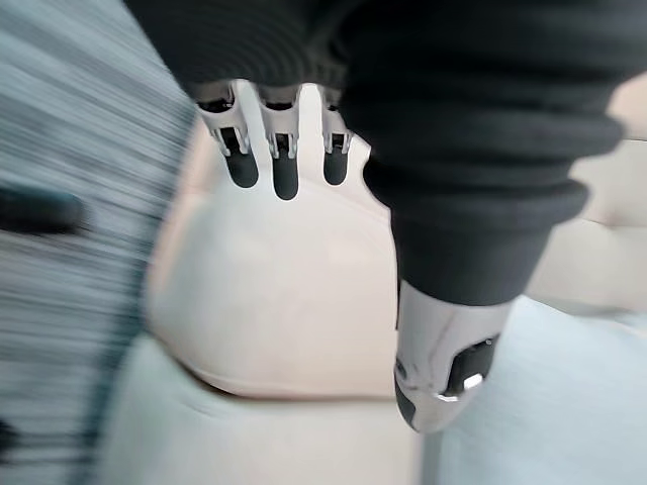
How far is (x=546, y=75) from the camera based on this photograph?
46mm

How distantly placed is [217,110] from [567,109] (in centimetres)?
11.2

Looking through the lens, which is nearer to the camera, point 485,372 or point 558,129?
point 558,129

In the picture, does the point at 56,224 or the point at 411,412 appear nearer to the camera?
the point at 411,412

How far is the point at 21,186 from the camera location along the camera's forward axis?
0.46 meters

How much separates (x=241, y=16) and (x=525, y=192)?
61mm

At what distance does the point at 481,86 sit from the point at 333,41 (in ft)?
0.10

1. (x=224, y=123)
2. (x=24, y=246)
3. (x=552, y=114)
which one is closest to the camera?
(x=552, y=114)

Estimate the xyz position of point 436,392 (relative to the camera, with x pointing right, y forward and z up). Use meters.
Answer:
(0.029, 0.082, -0.039)

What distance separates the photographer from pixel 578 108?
0.164ft

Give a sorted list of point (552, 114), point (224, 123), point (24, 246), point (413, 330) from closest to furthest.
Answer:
1. point (552, 114)
2. point (413, 330)
3. point (224, 123)
4. point (24, 246)

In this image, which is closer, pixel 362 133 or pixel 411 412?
pixel 362 133

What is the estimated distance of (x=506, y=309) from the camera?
0.222 ft

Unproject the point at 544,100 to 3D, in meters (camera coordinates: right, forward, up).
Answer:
(0.034, 0.048, 0.023)

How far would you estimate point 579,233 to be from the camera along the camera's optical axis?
0.63 meters

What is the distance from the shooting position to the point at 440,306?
0.07 meters

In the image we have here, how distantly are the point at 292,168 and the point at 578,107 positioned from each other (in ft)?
0.42

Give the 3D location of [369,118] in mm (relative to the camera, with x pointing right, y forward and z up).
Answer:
(7, 59, 25)

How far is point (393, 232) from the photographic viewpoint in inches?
2.68

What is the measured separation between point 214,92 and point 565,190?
0.338ft

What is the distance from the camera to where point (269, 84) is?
7.3cm

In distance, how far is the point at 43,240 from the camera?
47.1 cm
